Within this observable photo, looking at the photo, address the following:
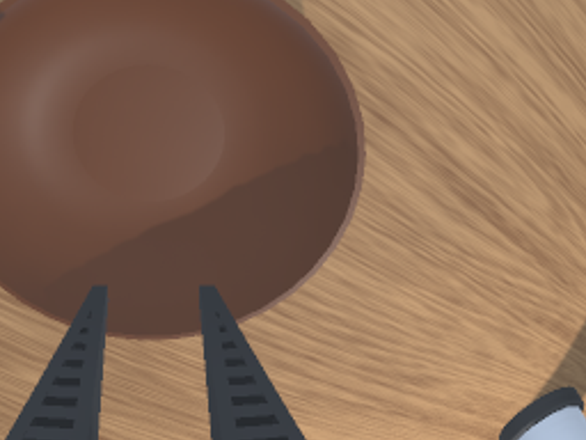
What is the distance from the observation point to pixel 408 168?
0.873ft

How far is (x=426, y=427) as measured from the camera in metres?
0.431

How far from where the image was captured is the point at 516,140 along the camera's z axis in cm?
27.4

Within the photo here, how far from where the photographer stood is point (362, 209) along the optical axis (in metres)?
0.275

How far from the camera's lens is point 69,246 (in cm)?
23.2

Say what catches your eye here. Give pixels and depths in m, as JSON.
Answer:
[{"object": "bowl", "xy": [147, 143], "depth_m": 0.223}]

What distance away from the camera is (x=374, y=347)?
344mm
